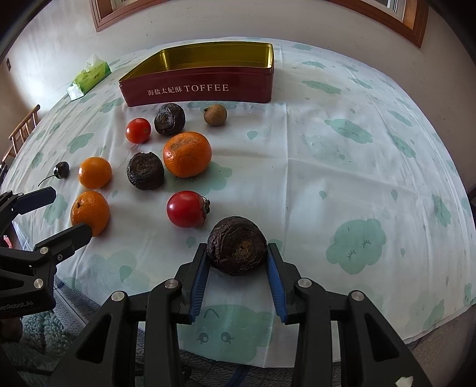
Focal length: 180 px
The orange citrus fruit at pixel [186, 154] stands 0.030 metres high.
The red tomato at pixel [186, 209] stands 0.023 metres high.
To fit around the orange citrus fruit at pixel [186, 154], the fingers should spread 0.041 metres.
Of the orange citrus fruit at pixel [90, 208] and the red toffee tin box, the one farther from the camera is the red toffee tin box.
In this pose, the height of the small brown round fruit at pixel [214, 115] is 0.022 metres.
